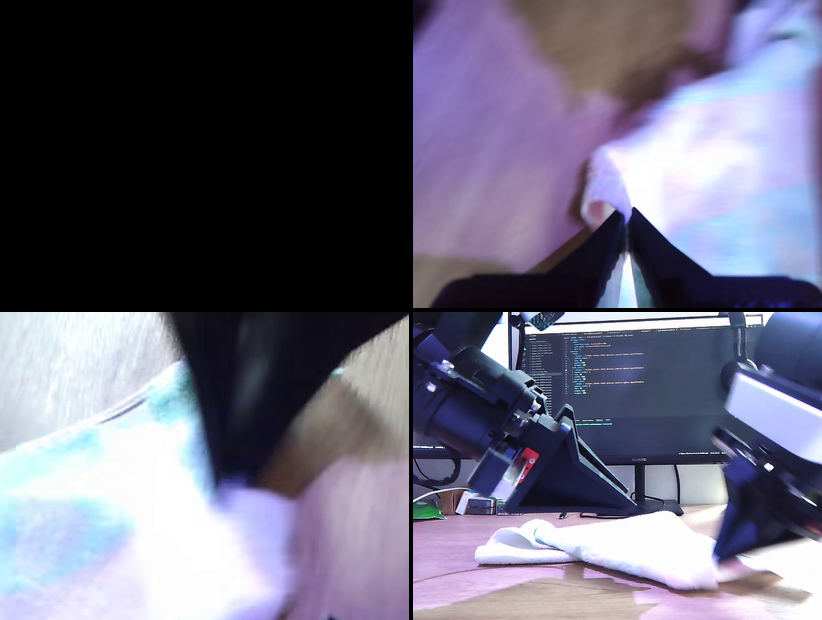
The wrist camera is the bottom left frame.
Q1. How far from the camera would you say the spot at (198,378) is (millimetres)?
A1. 187 mm

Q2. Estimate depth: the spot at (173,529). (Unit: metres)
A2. 0.251 m

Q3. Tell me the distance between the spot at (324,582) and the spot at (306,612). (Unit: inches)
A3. 0.4 in

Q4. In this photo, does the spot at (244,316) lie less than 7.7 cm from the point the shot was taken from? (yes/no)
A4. no

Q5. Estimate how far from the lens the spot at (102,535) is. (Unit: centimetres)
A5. 25.8 cm

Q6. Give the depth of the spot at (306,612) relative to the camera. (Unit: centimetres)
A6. 22.1 cm

